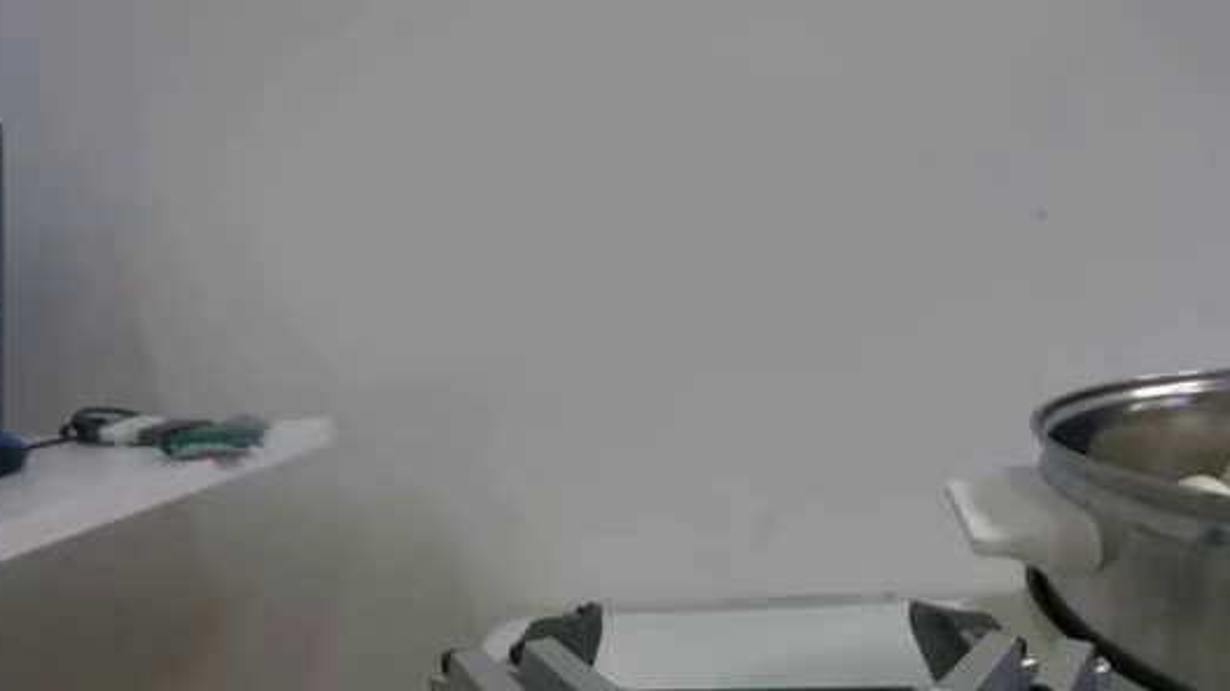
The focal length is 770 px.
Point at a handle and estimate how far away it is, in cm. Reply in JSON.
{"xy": [1025, 524], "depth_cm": 28.4}
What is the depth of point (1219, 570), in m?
0.226
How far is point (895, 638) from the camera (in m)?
0.614
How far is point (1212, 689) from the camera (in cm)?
23.5
